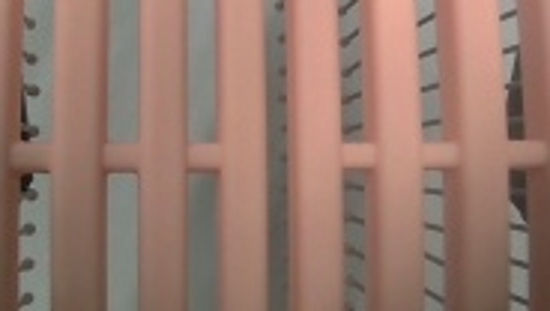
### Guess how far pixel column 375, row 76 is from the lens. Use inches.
Approximately 3.0 in

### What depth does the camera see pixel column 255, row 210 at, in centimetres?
Approximately 7.3 cm

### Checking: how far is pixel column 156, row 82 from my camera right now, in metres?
Approximately 0.072 m

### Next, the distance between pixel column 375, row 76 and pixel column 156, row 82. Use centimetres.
Approximately 2.5 cm

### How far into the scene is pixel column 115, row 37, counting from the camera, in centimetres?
Approximately 14.8 cm

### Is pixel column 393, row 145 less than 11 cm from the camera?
Yes

